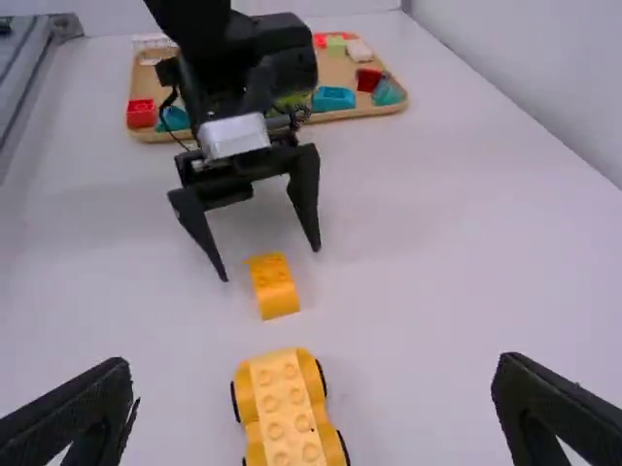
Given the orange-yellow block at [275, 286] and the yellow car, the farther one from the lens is the orange-yellow block.
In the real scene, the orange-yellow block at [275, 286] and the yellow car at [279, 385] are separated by 89 mm, point to point.
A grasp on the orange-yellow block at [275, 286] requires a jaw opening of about 30 mm.
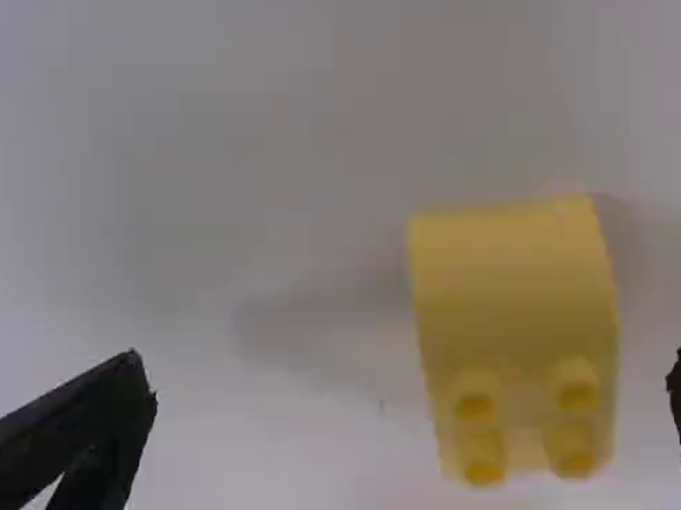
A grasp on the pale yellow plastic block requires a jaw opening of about 30 mm.
